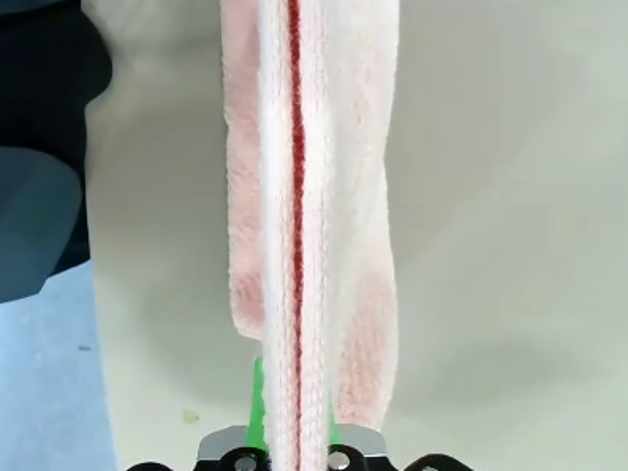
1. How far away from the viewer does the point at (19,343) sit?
1.690m.
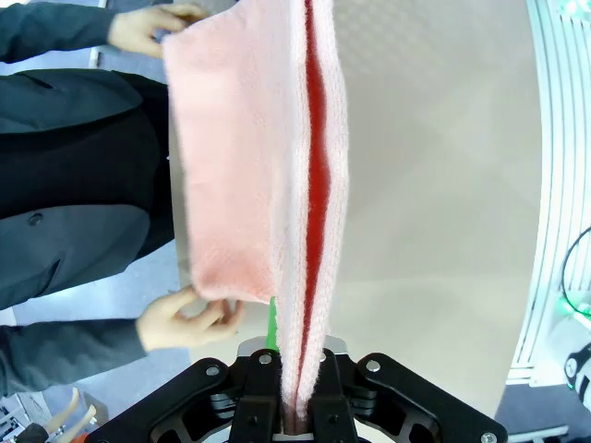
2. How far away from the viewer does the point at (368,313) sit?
0.501m.
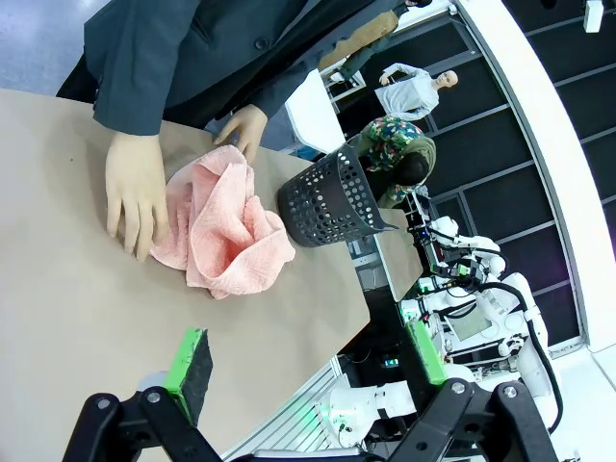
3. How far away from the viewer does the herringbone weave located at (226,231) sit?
0.545m.
